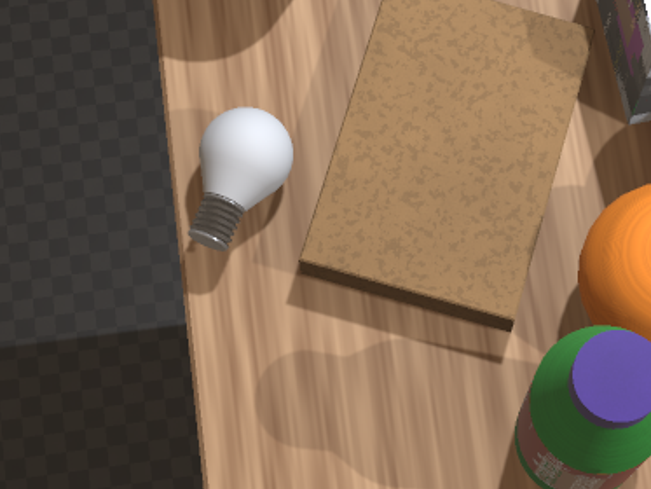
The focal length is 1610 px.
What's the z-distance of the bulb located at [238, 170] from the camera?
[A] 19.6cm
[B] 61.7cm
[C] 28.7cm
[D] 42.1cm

[B] 61.7cm

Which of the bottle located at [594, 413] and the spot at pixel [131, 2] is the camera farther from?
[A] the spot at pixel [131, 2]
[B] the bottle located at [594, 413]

[A] the spot at pixel [131, 2]

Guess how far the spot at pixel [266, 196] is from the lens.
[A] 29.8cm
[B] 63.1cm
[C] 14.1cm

[B] 63.1cm

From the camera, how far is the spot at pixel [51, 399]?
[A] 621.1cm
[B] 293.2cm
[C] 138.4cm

[C] 138.4cm

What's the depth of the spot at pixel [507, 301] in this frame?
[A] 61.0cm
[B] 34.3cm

[A] 61.0cm

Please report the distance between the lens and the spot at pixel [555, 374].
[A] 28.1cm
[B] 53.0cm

[B] 53.0cm

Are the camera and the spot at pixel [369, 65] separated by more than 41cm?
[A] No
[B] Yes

[B] Yes

